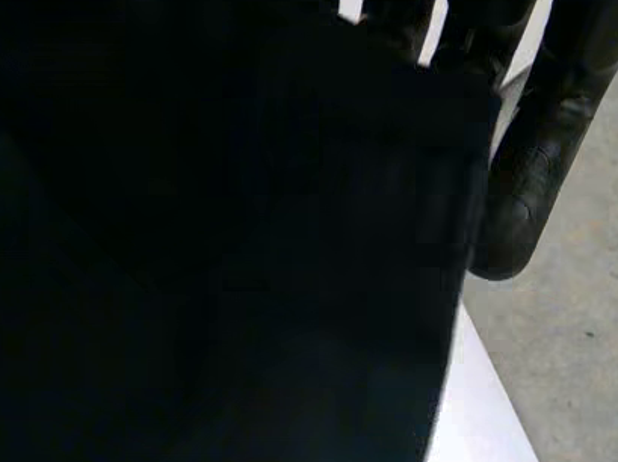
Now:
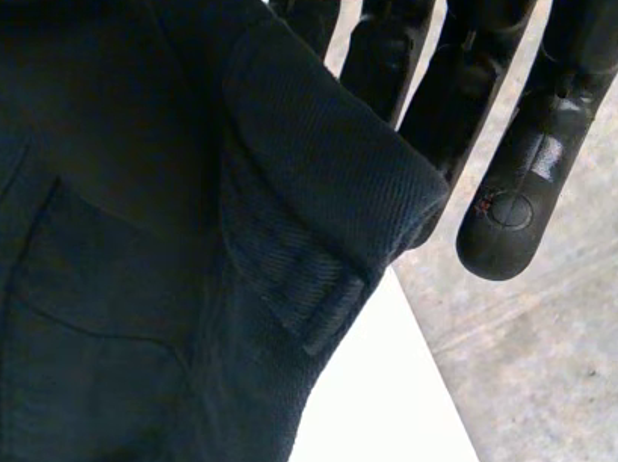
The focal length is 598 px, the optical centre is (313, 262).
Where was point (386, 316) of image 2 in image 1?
out of view
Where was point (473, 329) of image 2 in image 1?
out of view
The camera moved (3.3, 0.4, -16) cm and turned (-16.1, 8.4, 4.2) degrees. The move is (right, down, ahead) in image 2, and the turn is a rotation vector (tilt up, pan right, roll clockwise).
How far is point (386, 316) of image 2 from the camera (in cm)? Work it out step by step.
In image 1: out of view, so can't triangulate
Depth by eye ≈ 67.5 cm
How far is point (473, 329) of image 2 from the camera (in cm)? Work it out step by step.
In image 1: out of view, so can't triangulate
Depth by eye ≈ 70.1 cm
